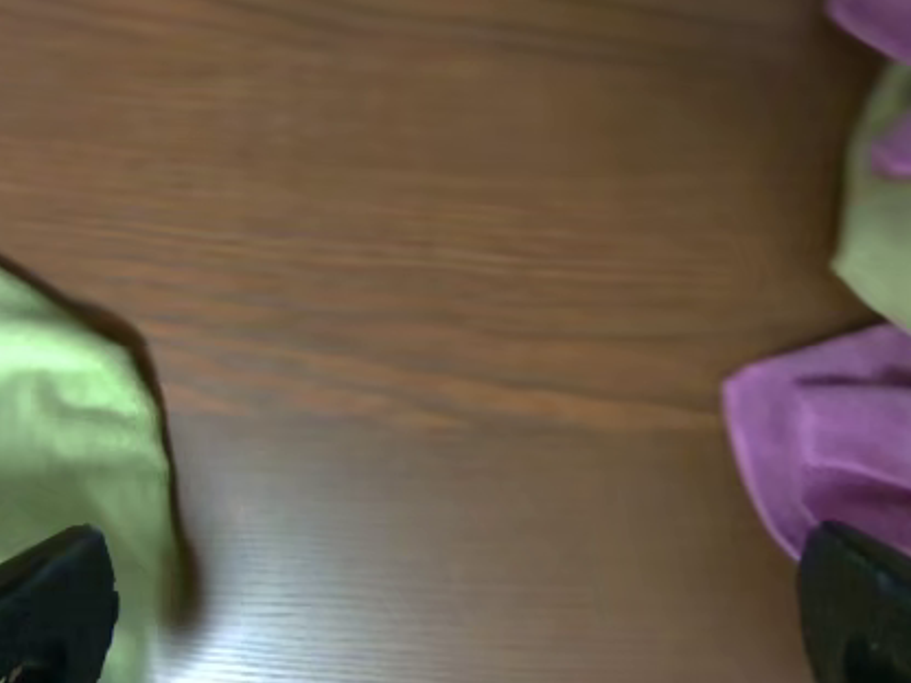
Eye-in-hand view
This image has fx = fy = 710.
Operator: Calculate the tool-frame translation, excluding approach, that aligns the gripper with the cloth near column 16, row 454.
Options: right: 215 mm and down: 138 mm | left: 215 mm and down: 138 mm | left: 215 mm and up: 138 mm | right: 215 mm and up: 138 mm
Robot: left: 215 mm and down: 138 mm
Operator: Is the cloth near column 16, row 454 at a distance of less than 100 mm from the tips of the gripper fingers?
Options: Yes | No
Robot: No
